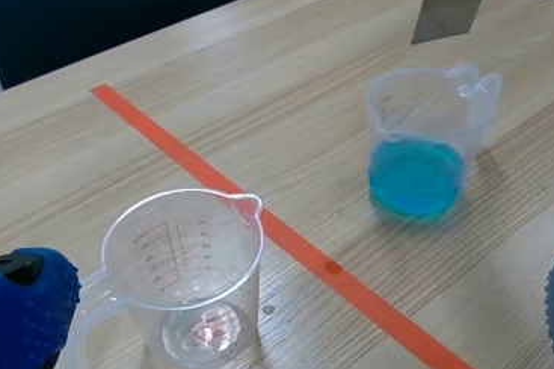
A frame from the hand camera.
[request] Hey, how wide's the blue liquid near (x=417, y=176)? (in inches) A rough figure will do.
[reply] About 3 inches across.
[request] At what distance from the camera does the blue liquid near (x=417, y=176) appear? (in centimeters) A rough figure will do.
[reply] It's roughly 44 centimeters from the lens.
